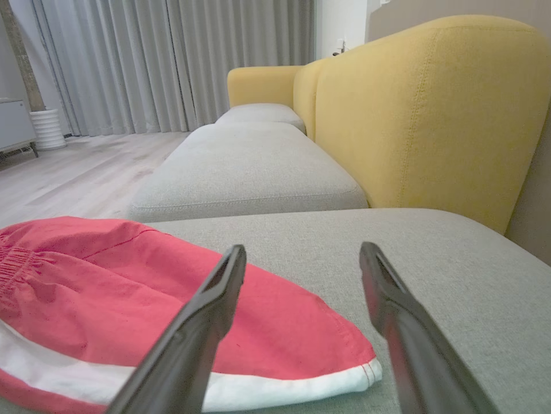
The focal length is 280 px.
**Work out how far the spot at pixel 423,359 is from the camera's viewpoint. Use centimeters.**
About 6.0 centimeters.

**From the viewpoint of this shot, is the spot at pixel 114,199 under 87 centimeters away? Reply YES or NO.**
NO.

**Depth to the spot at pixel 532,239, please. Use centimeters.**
About 55.7 centimeters.

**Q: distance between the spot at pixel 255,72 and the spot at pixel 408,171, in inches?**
About 96.1 inches.

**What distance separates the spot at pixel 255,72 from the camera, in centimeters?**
About 267.8 centimeters.

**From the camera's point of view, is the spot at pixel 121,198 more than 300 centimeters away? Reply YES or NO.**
NO.

